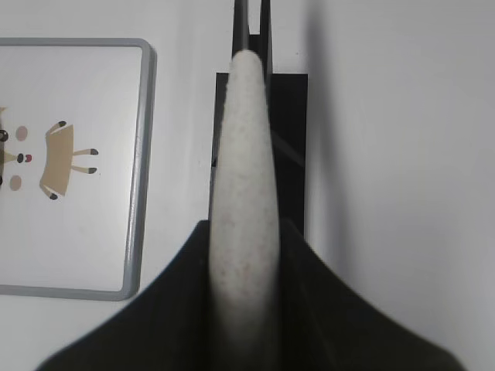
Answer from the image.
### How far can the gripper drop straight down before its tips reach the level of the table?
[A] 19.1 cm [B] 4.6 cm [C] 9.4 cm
A

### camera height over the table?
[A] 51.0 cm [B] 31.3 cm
B

